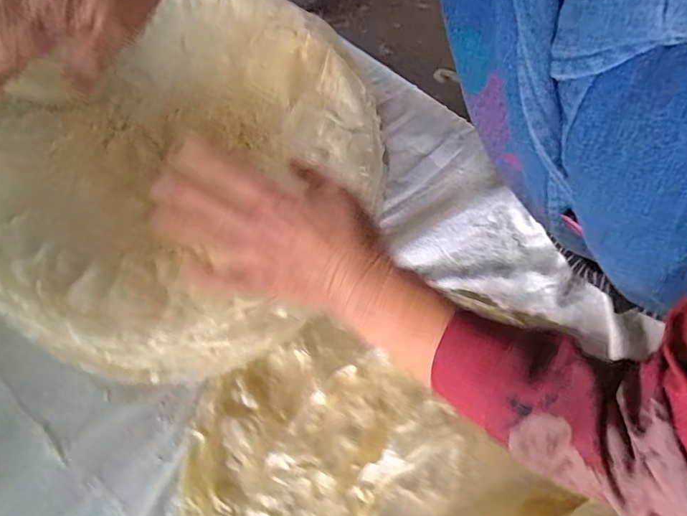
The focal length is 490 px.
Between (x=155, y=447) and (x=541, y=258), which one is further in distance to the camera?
(x=541, y=258)

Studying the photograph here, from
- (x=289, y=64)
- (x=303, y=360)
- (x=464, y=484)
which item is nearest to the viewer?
(x=464, y=484)

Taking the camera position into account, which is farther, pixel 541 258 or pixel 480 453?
pixel 541 258

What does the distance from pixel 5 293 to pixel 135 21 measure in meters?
0.232

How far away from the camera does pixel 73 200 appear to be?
445 mm

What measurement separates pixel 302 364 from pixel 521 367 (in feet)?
0.755

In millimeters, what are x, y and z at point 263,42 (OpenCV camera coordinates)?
(-77, -206, 499)

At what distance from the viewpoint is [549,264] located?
1.517ft

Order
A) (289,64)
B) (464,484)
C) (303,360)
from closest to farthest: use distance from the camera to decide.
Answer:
(464,484) → (303,360) → (289,64)

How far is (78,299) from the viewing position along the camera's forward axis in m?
0.399

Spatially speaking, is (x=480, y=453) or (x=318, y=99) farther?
(x=318, y=99)

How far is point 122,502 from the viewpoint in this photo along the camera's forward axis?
1.310ft

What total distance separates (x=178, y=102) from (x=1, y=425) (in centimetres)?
34.2

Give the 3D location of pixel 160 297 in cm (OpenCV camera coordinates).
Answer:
(-15.0, 3.5, 40.5)

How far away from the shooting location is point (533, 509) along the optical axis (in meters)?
0.381

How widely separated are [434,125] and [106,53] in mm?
308

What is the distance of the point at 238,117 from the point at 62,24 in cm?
17.8

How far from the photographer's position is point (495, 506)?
0.385 meters

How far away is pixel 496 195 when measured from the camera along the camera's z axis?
47.9cm

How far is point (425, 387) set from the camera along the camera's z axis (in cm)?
41.3

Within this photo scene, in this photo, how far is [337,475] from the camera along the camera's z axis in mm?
394

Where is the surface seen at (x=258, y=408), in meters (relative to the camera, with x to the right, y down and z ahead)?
(-0.075, 0.135, 0.421)

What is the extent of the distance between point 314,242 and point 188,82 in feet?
0.925
